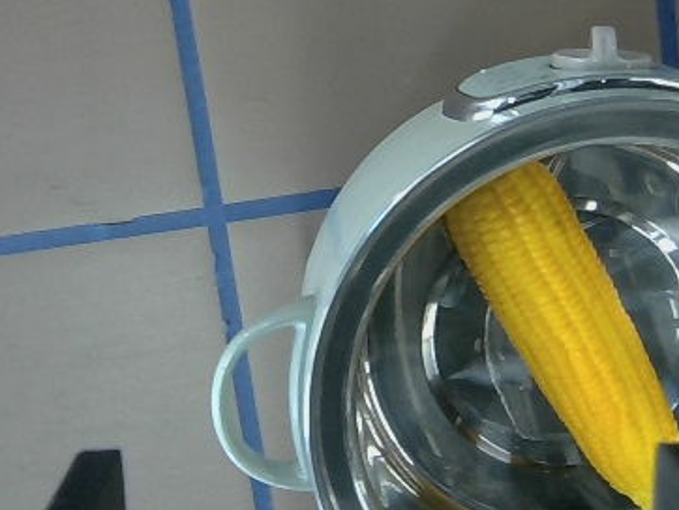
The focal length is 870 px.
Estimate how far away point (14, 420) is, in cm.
46.3
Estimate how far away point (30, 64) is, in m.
0.440
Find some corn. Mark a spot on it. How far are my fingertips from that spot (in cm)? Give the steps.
Where the fingertips would meet: pixel (381, 466), depth ≈ 16.0 cm
Corn: pixel (528, 254), depth ≈ 35.3 cm
Ahead = object depth − fingertip depth = 35.3 − 16.0 = 19.3 cm
Right of the fingertips ≈ 7.4 cm
Down from the fingertips ≈ -1.6 cm
Distance = √(ahead² + right² + down²) = √(19.3² + 7.4² + (-1.6)²) = 20.7 cm
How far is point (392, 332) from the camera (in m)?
0.397
